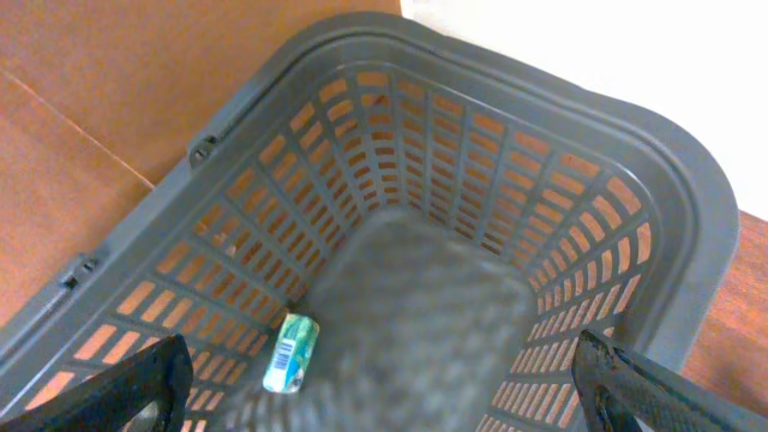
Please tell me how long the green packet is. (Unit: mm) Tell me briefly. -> That's around 74 millimetres.
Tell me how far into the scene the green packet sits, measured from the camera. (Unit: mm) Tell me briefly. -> Estimated at 397 millimetres.
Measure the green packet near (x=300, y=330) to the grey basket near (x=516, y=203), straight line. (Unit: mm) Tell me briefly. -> Best guess: 246 millimetres.
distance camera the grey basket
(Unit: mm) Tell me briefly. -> 348 millimetres.
